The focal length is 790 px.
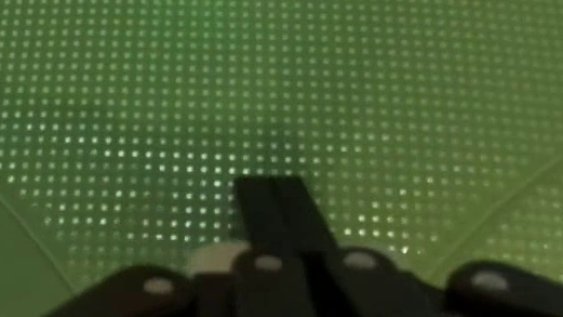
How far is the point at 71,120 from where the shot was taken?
0.171 metres

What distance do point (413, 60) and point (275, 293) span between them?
0.089 m

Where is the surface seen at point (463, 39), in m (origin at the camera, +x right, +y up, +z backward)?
(0.041, 0.028, -0.197)

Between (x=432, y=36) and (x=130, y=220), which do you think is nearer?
(x=130, y=220)

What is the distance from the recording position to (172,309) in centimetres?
11.4

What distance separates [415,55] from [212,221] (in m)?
0.064

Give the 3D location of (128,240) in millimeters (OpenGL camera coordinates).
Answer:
(-32, -17, -161)

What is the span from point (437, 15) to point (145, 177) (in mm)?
82

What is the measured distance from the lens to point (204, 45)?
18.5 cm

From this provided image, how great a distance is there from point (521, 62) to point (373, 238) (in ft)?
0.196

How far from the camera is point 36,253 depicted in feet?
0.518

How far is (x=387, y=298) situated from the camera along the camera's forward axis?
0.400 feet

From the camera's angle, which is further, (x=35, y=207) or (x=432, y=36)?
(x=432, y=36)

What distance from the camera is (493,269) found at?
13.0 cm

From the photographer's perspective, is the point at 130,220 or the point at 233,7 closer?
the point at 130,220

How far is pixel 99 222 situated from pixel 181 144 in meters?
0.025

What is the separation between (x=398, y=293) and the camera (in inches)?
4.87

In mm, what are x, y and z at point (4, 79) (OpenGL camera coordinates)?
(-63, 18, -174)

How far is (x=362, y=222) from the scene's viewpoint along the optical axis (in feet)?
0.556

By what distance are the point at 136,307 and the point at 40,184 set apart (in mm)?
62

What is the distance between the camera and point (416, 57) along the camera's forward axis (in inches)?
7.56
